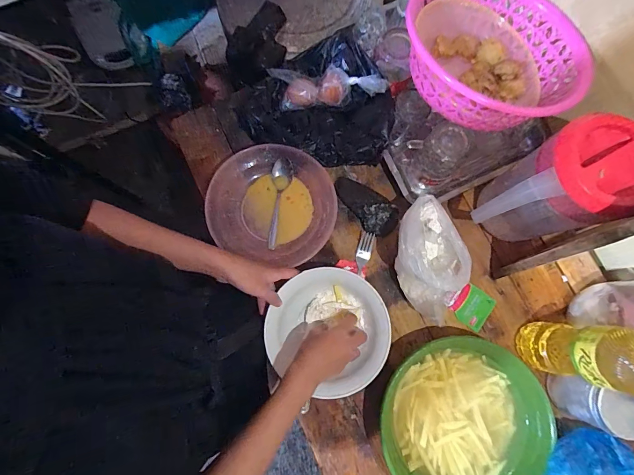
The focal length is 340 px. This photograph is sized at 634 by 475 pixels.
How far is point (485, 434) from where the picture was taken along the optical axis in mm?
522

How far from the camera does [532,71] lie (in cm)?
55.0

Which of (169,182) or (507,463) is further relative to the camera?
(169,182)

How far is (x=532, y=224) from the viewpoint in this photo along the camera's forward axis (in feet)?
1.701

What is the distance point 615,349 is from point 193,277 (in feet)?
2.139

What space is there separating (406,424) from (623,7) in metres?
0.645

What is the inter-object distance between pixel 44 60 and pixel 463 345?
135.1 cm

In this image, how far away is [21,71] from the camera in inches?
43.04

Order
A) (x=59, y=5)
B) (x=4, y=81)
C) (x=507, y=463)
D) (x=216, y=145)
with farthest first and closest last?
(x=59, y=5) → (x=4, y=81) → (x=216, y=145) → (x=507, y=463)

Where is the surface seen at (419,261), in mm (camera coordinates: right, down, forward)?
(144, 34, 480)

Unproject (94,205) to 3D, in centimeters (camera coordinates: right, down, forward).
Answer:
(-27.1, -3.9, 41.7)

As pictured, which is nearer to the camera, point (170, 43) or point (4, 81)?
point (4, 81)

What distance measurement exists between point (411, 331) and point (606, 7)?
1.756 feet

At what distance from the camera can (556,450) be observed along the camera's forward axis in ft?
1.559

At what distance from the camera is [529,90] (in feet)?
1.765

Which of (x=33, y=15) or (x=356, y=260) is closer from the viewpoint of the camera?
(x=356, y=260)

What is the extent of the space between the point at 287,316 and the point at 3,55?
47.00 inches

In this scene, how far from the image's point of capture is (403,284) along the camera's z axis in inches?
22.74

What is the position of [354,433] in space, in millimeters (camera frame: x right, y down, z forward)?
(60, 314, 549)

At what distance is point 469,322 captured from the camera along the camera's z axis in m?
0.587

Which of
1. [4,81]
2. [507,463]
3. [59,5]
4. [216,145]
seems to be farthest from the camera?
[59,5]

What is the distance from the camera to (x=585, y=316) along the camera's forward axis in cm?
54.2

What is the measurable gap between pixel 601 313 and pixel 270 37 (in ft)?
2.634
